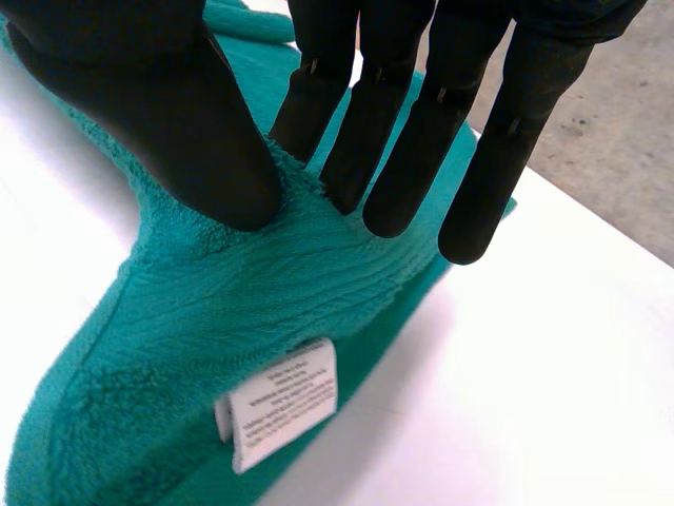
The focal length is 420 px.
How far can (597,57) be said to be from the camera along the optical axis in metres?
0.474

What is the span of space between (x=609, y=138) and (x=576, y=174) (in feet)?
0.174

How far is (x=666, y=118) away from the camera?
0.453 metres

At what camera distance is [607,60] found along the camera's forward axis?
1.541 ft

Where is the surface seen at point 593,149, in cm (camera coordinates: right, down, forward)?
(31.7, -12.2, 50.2)

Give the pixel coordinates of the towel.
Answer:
[243,306]

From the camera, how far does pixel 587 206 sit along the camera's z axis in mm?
521

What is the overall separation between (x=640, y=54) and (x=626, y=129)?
0.258 feet

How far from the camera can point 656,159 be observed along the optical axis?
467 mm

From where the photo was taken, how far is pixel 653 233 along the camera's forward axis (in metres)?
0.486

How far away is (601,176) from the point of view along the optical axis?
1.654 feet

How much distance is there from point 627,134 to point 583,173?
61mm

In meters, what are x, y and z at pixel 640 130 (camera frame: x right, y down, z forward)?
(0.351, -0.136, 0.468)

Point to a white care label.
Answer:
[279,400]

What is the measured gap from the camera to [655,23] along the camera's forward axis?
437mm
